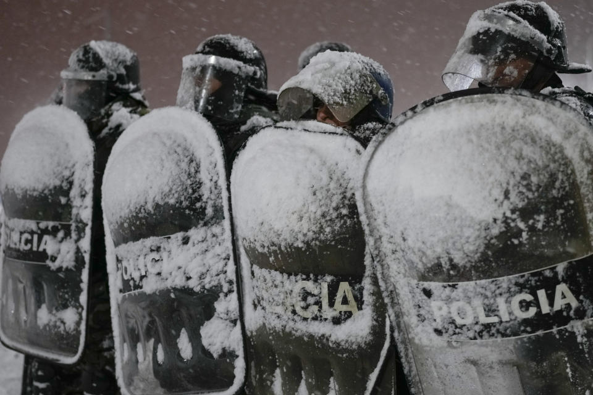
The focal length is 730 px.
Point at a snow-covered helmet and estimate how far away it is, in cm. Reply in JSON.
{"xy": [340, 89], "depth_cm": 187.4}
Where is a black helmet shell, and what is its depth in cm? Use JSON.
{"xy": [108, 63], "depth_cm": 274.1}
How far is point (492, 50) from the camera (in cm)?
185.2
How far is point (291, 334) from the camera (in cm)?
173.0
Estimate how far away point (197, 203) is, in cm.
195.2
